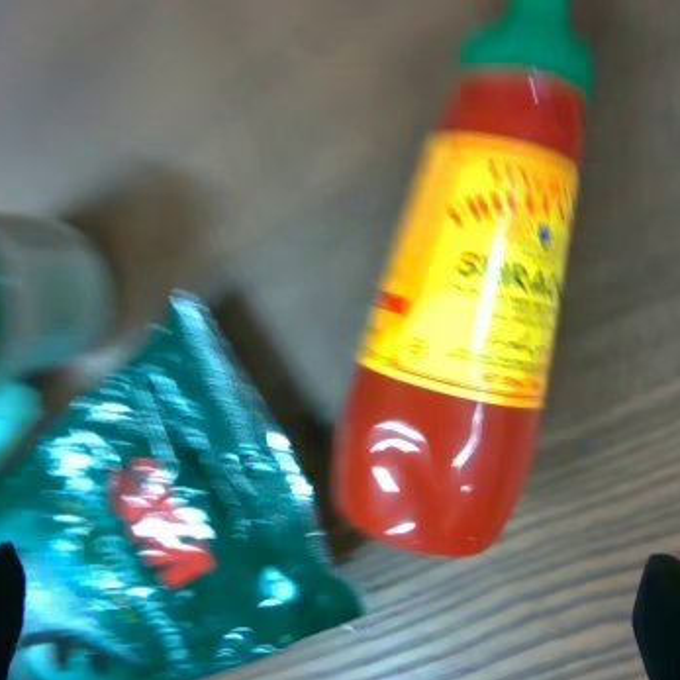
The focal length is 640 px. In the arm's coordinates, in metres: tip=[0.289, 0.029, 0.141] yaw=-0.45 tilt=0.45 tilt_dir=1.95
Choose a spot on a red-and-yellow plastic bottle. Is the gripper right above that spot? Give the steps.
Red-and-yellow plastic bottle: at (449, 383)
Going straight down, the gripper lands at: (444, 429)
Offset right in the picture ≈ 0.001 m
Offset up in the picture ≈ 0.014 m
Picture right, in the arm's axes = (cos(yaw), sin(yaw)) = (cos(-0.45), sin(-0.45)) = (0.900, -0.435)
Picture up, in the arm's axes = (-sin(yaw), cos(yaw)) = (0.435, 0.900)
Move = offset right × picture right + offset up × picture up = 0.001 × (0.900, -0.435) + 0.014 × (0.435, 0.900) = (0.007, 0.012) m
New position = tip + move = (0.289, 0.029) + (0.007, 0.012) = (0.296, 0.041) m
Length of the move = √(0.007² + 0.012²) = 0.014 m
Lined up (within 0.02 m)? 0.014 < 0.02, so yes
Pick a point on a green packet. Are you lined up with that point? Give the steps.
Green packet: at (153, 512)
Going straight down, the gripper lands at: (444, 429)
Offset right in the picture ≈ -0.129 m
Offset up in the picture ≈ -0.058 m
Picture right, in the arm's axes = (cos(yaw), sin(yaw)) = (cos(-0.45), sin(-0.45)) = (0.900, -0.435)
Picture up, in the arm's axes = (-sin(yaw), cos(yaw)) = (0.435, 0.900)
Move = offset right × picture right + offset up × picture up = -0.129 × (0.900, -0.435) + (-0.058) × (0.435, 0.900) = (-0.141, 0.004) m
New position = tip + move = (0.289, 0.029) + (-0.141, 0.004) = (0.148, 0.033) m
Length of the move = √((-0.141)² + 0.004²) = 0.141 m
Lined up (within 0.02 m)? 0.141 ≥ 0.02, so no
